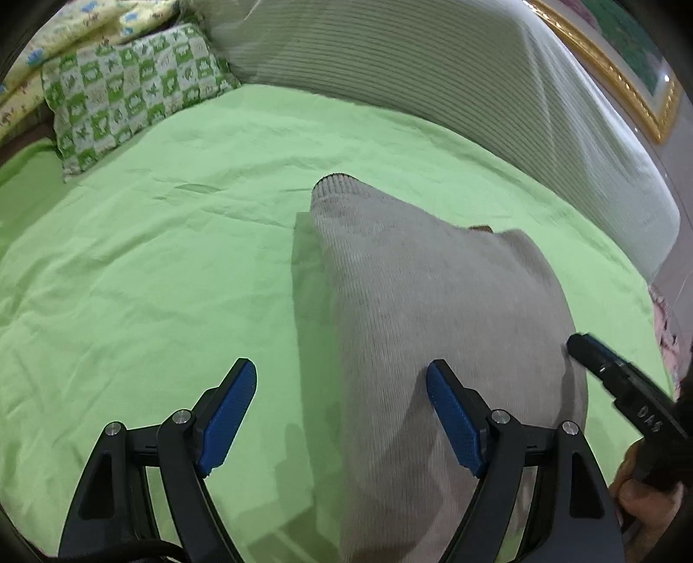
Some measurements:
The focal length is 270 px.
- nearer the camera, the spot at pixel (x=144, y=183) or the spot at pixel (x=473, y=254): The spot at pixel (x=473, y=254)
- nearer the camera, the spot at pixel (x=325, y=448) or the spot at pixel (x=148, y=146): The spot at pixel (x=325, y=448)
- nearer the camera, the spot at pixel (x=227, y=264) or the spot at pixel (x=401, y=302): The spot at pixel (x=401, y=302)
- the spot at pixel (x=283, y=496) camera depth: 118 millimetres
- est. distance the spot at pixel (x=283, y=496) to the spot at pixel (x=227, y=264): 172 millimetres
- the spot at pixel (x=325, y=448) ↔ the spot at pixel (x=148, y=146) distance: 416 millimetres
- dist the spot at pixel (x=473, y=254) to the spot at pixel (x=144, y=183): 340 millimetres
